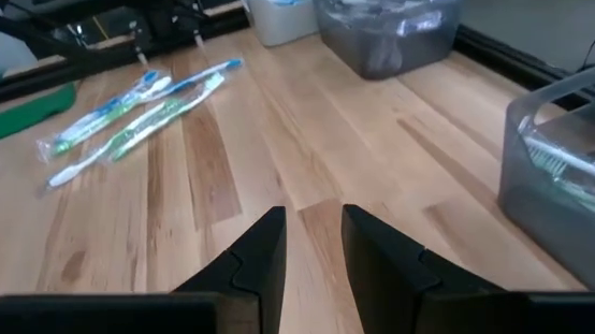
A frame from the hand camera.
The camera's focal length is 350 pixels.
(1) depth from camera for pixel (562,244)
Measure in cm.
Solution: 22.5cm
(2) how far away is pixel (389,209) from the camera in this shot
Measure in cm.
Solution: 28.7cm
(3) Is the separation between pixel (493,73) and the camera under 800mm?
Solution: yes
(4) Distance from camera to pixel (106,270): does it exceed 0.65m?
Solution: no
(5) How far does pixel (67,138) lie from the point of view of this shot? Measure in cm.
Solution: 44.3cm
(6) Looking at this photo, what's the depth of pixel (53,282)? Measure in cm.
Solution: 28.7cm
